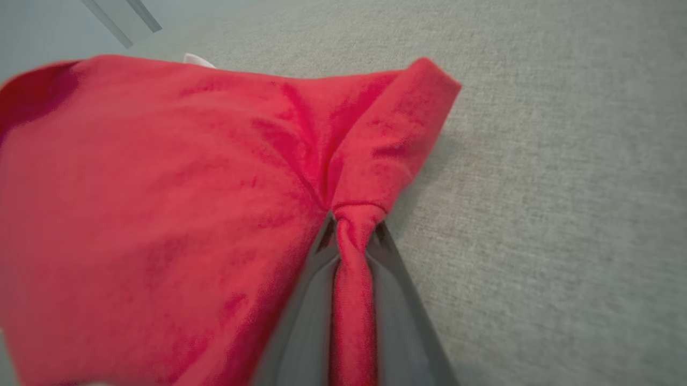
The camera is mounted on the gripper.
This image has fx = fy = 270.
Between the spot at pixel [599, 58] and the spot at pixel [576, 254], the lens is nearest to the spot at pixel [576, 254].
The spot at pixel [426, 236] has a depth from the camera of 9.4 centimeters.
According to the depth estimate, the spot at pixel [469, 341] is 7.6 centimeters from the camera.
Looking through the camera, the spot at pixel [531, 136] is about 10.2 centimeters away.
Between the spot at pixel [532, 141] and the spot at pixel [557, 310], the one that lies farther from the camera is the spot at pixel [532, 141].
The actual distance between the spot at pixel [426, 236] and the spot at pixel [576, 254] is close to 4.4 centimeters.
